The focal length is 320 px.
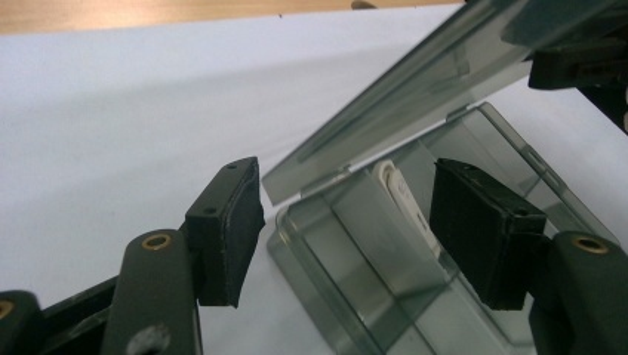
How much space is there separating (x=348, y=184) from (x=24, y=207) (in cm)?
14.5

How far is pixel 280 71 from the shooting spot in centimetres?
23.6

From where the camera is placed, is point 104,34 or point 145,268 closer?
point 145,268

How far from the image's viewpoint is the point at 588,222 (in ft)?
0.724

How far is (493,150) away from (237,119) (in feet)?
0.601

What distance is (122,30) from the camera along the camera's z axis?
0.201 m

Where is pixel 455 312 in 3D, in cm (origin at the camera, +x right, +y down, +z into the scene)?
(6.6, 6.3, 14.9)

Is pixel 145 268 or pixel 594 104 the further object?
pixel 594 104

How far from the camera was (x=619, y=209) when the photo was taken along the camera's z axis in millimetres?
317

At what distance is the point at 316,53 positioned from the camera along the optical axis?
26.3 centimetres

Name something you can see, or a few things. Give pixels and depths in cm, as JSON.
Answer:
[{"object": "box", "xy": [356, 296], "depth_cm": 17.0}]

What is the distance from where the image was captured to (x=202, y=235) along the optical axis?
2.95 inches

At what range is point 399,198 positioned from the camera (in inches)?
6.38

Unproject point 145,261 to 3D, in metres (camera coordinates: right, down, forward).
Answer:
(-0.035, 0.017, 0.067)

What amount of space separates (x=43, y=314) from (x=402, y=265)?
0.144 m

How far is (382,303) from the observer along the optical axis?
0.172m

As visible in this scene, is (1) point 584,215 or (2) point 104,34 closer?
(2) point 104,34

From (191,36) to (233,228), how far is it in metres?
0.189
